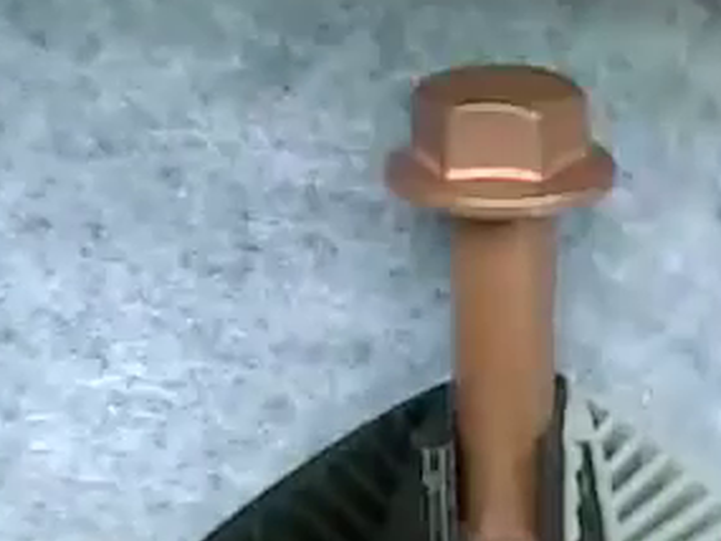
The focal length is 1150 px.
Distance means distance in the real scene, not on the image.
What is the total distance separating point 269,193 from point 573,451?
39 mm

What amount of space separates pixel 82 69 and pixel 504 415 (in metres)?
0.05

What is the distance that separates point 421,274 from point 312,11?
0.03 metres

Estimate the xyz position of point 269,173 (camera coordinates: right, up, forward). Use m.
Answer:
(-0.009, 0.009, 0.112)

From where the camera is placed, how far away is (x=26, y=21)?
0.356ft

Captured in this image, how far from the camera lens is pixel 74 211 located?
0.12 metres

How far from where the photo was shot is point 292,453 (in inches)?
5.11

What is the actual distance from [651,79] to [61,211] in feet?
0.19

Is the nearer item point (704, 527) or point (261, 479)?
point (704, 527)

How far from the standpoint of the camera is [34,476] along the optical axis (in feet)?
0.45

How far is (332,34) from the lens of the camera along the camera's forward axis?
0.10m

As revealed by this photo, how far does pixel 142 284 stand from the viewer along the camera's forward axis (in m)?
0.12

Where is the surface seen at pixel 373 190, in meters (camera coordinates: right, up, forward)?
(0.001, 0.008, 0.112)

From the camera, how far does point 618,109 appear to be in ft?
0.34

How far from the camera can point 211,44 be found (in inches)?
4.19

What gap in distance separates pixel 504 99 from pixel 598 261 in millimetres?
25

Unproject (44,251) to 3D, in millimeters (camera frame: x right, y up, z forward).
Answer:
(-31, 2, 120)

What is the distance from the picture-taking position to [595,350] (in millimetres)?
118
